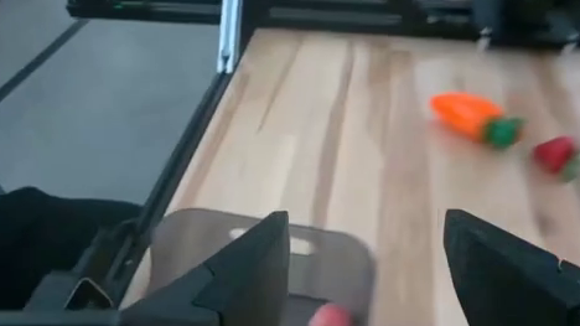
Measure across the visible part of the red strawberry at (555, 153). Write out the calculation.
Actual span ≈ 3.2 cm
Endpoints: (554, 172), (557, 138)
Span in pixels = √((557 − 554)² + (172 − 138)²) = 34 px
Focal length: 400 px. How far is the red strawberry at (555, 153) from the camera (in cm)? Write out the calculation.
Depth = focal length × actual span / span in pixels = 400 × 3.2 / 34 = 37.6 cm
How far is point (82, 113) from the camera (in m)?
1.733
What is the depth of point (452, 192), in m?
0.366
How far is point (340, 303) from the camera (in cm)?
29.0
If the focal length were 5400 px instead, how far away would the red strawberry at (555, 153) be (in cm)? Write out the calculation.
Depth = focal length × actual span / span in pixels = 5400 × 3.2 / 34 = 508.2 cm
